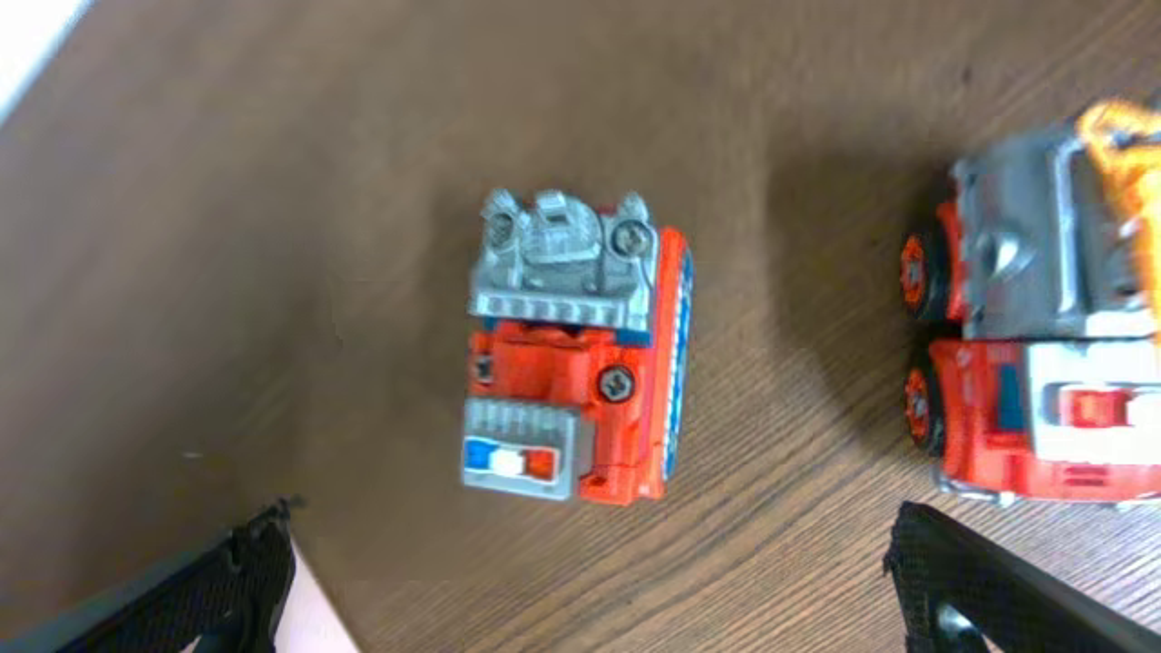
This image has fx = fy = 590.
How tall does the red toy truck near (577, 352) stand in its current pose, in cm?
About 8.5 centimetres
